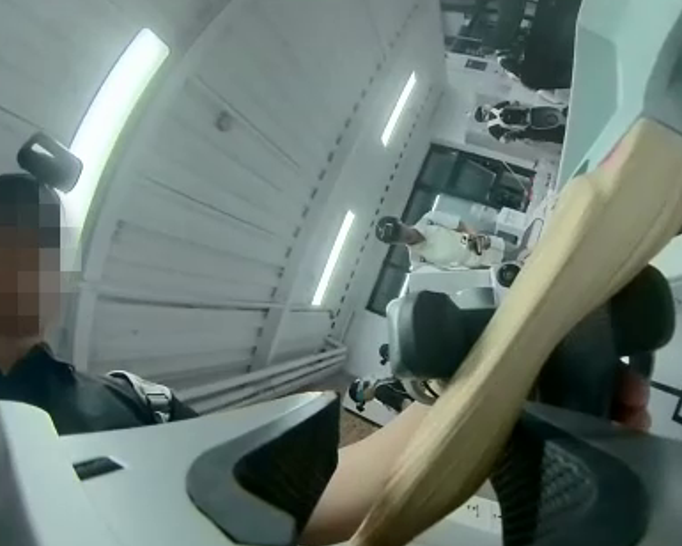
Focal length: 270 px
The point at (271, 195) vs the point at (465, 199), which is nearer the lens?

The point at (271, 195).

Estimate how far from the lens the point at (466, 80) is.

3.75 m.

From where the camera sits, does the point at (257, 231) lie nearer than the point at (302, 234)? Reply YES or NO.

YES.

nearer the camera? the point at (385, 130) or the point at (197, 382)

The point at (197, 382).

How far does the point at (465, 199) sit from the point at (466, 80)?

2.31 m.

